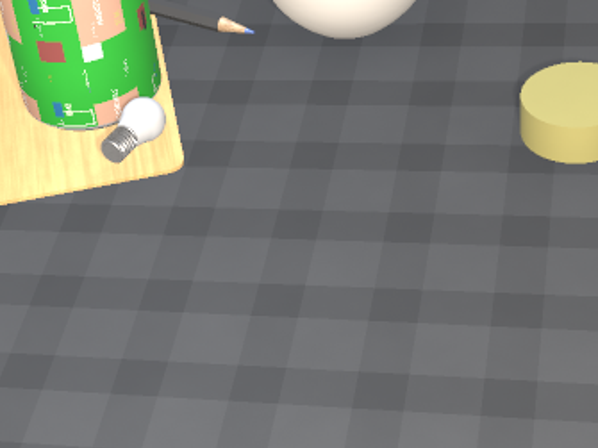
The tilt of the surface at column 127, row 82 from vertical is 0 degrees.
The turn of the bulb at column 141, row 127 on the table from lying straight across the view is 60 degrees.
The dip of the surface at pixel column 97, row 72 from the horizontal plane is 90 degrees.
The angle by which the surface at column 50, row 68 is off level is 90 degrees.
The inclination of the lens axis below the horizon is 40 degrees.
